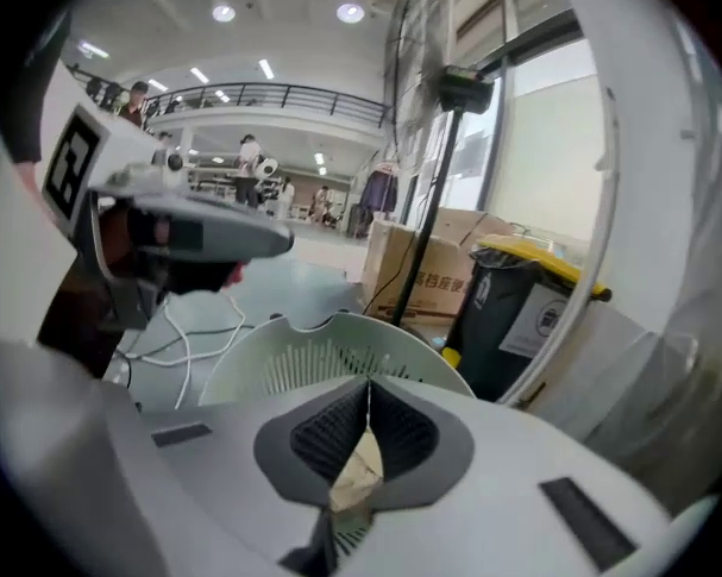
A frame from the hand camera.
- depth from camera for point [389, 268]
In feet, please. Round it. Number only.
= 3
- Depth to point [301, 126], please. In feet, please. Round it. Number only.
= 11
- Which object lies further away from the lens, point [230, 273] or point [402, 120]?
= point [402, 120]
